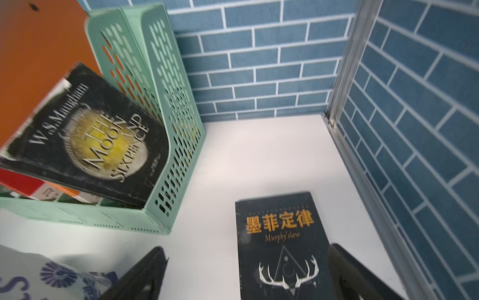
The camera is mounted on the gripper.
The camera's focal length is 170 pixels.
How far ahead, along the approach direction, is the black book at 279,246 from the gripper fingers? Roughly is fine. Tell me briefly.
0.13 metres ahead.

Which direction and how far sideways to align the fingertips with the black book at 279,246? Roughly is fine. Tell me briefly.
Should be 0.06 metres to the right.

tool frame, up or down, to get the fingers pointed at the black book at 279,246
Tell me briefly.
Move the gripper down.

